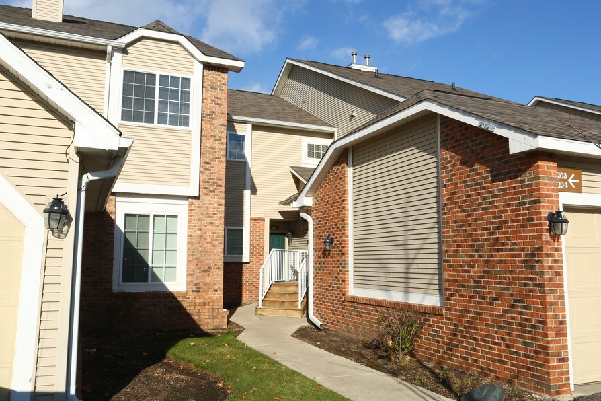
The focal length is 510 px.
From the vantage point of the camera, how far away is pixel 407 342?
8.76 metres

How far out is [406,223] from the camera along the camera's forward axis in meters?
9.47

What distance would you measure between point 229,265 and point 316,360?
8.05m

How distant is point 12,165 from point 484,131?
20.4 ft

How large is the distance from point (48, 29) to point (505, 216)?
10.6 m

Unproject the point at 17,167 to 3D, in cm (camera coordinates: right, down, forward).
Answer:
(-304, -36, 548)

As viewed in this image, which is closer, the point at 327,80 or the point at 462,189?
the point at 462,189

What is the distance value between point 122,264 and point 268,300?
4.33 metres

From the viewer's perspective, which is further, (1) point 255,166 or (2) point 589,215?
(1) point 255,166

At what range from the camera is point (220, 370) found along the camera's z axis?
8106mm

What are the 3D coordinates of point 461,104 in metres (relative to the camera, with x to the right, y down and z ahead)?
(2.64, -1.57, 8.35)

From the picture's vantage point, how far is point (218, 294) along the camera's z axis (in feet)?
40.6

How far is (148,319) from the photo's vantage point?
38.5ft

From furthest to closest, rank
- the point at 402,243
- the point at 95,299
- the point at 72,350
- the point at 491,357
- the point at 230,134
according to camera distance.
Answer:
the point at 230,134
the point at 95,299
the point at 402,243
the point at 491,357
the point at 72,350

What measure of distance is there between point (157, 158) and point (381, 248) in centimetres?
577

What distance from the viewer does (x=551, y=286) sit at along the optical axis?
658 centimetres

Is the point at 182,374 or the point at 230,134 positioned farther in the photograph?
the point at 230,134

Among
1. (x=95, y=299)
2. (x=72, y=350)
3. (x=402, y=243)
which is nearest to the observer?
(x=72, y=350)

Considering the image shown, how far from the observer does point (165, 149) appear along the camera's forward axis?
40.3ft

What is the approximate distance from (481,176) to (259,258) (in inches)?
410

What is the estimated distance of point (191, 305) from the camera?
12051 millimetres

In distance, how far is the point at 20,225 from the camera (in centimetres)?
547

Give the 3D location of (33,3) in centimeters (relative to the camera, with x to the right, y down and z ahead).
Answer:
(-691, -510, 1319)
